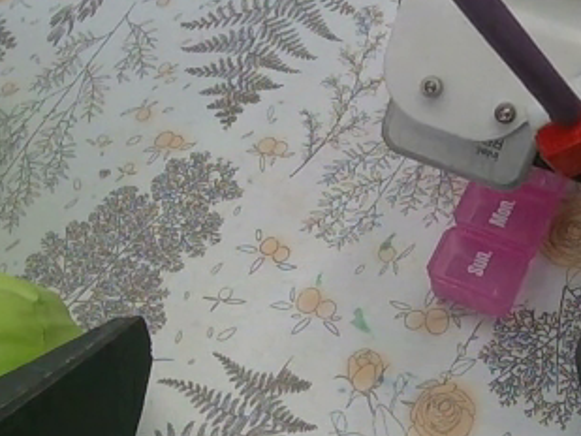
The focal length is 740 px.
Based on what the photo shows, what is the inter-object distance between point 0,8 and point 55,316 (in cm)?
28.5

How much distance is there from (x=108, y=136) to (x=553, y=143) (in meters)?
0.31

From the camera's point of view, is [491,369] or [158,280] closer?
[491,369]

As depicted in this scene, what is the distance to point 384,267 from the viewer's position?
1.128 feet

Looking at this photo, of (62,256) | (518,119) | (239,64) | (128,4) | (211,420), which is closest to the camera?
(518,119)

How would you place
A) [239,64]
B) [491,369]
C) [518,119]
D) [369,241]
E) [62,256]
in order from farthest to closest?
1. [239,64]
2. [62,256]
3. [369,241]
4. [491,369]
5. [518,119]

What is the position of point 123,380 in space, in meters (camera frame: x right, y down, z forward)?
(-0.030, 0.030, 0.138)

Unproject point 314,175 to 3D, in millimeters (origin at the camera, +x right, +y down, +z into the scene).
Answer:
(13, -21, 379)

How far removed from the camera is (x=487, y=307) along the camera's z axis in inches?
11.97

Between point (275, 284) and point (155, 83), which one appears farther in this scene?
point (155, 83)

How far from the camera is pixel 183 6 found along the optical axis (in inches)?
18.34

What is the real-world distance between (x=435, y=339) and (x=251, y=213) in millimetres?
116

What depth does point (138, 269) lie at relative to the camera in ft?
1.24

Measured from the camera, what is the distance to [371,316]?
333 millimetres

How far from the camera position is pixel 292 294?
0.35 metres

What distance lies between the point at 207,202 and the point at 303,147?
0.06 m

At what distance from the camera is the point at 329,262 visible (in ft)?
1.16

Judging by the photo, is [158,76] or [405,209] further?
[158,76]

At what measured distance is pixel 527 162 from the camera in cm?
18.7

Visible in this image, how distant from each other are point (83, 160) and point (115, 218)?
0.05 metres

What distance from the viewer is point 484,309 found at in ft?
1.00

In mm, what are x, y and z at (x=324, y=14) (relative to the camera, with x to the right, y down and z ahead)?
(21, -118, 435)

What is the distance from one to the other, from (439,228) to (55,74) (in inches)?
10.10
